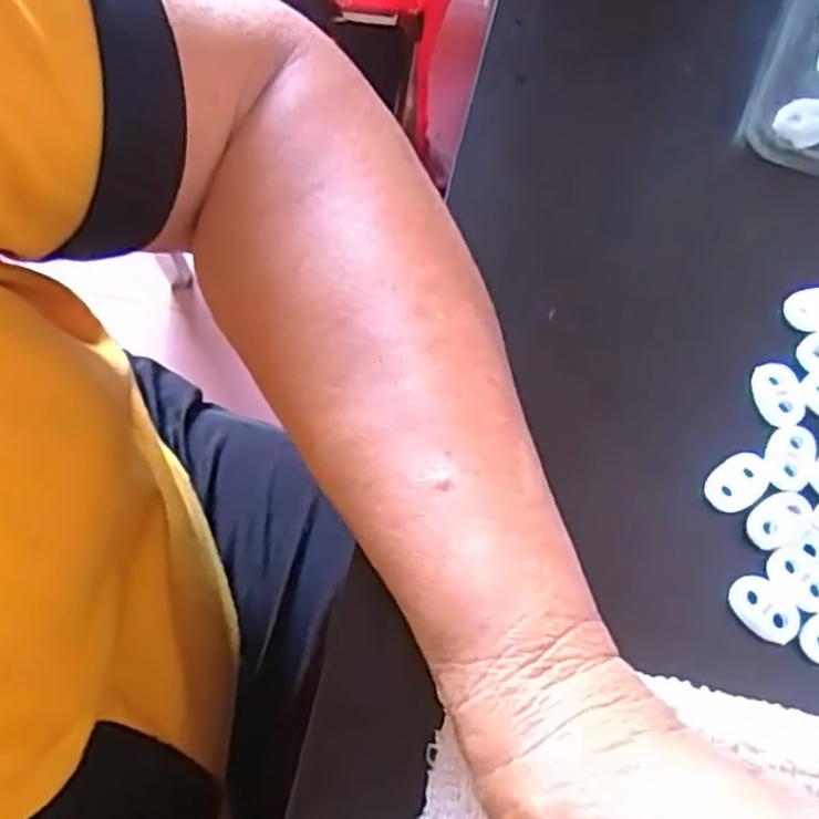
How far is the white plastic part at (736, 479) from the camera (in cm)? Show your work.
Edge pixels: (704, 483), (769, 483)
True size ~ 2.2 cm
Size in pixels = 769 - 704 = 65 px
Focal length ~ 840 px
Depth = focal length * true size / size in pixels = 840 * 2.2 / 65 = 28.4 cm
